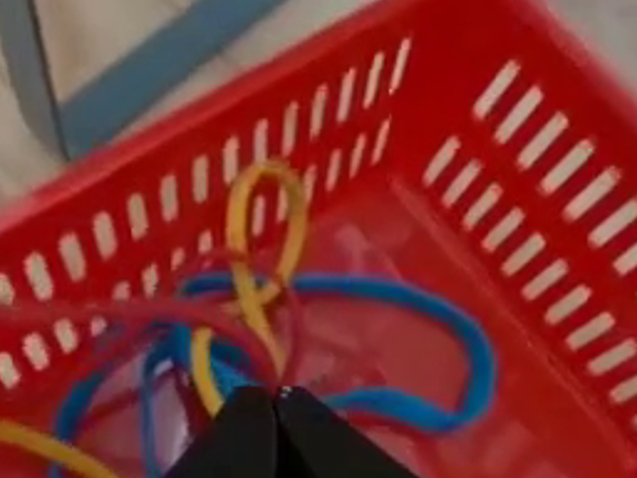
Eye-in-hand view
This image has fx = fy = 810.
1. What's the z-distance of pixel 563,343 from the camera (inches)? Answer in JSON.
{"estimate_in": 7.5}
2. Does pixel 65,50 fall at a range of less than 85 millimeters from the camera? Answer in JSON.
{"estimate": false}
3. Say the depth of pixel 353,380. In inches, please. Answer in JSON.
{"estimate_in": 7.2}
